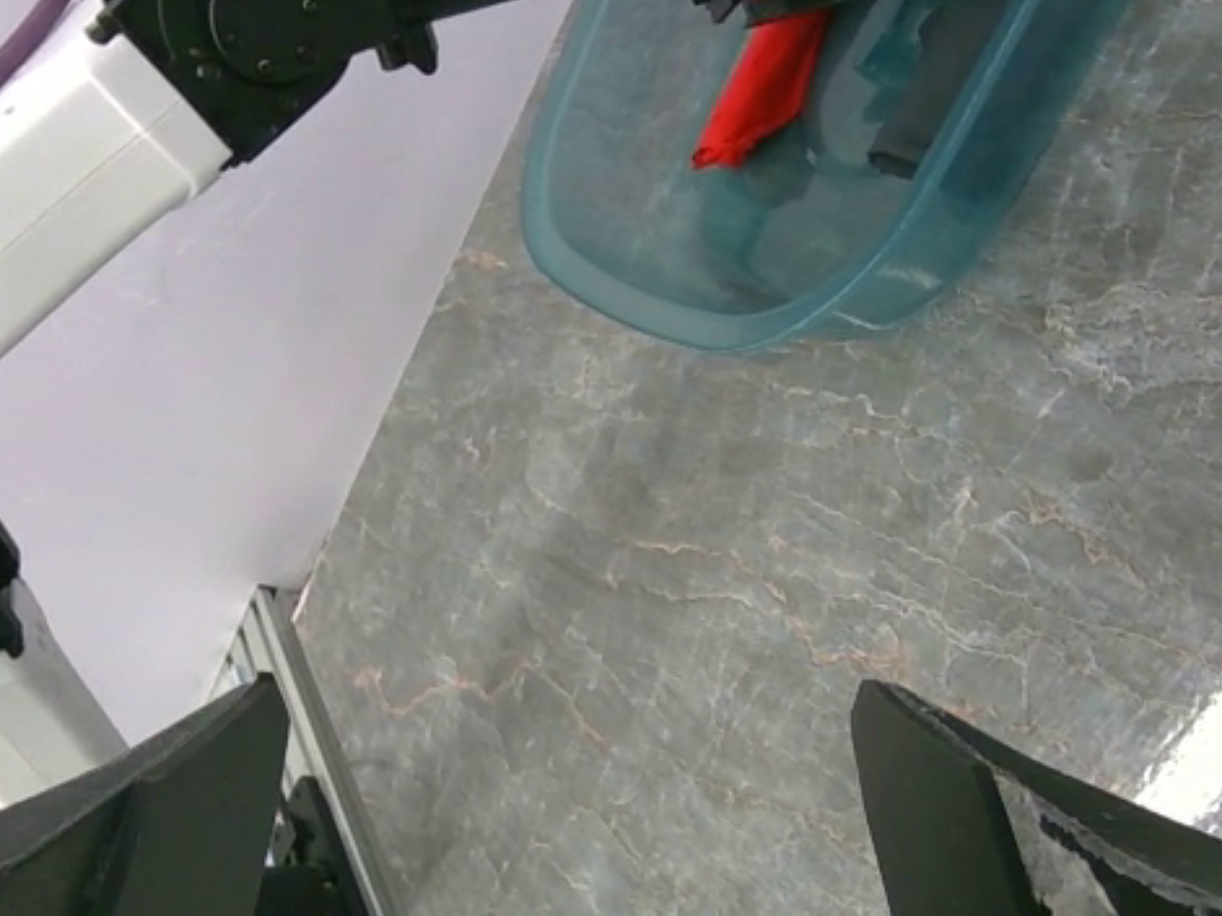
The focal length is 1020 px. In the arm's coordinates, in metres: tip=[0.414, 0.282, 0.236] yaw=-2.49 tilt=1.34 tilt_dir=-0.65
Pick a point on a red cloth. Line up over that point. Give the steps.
Red cloth: pixel (761, 97)
Spot straight below the gripper: (1163, 813)
Offset right in the image ≈ -0.094 m
Offset up in the image ≈ 0.316 m
Image right, in the arm's axes = (cos(yaw), sin(yaw)) = (cos(-2.49), sin(-2.49)) = (-0.795, -0.606)
Image up, in the arm's axes = (-sin(yaw), cos(yaw)) = (0.606, -0.795)
Move = offset right × image right + offset up × image up = -0.094 × (-0.795, -0.606) + 0.316 × (0.606, -0.795) = (0.266, -0.194) m
Target = tip + move = (0.414, 0.282) + (0.266, -0.194) = (0.680, 0.088) m
Length of the move = √(0.266² + (-0.194)²) = 0.329 m
Already lined up (within 0.02 m)? 0.329 ≥ 0.02, so no
